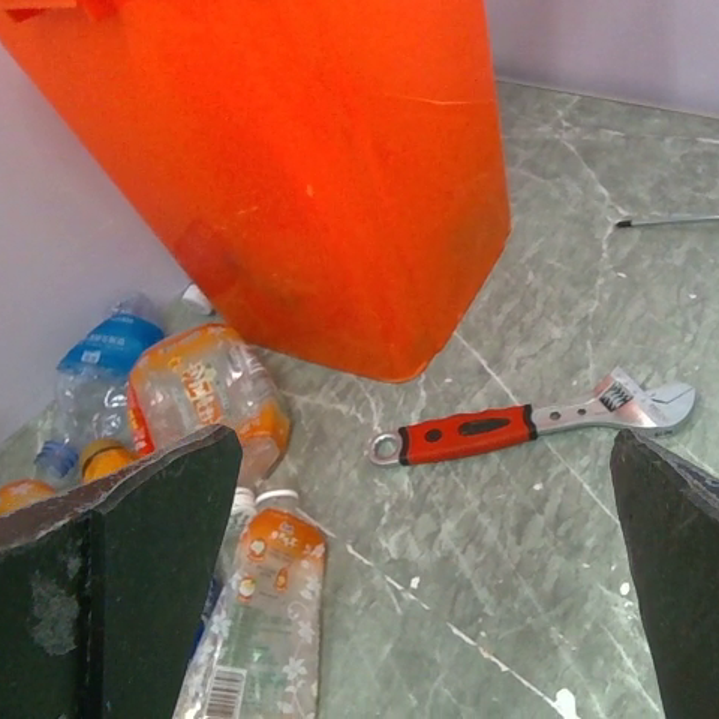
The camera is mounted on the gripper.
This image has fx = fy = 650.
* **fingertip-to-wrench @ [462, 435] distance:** 0.36 m
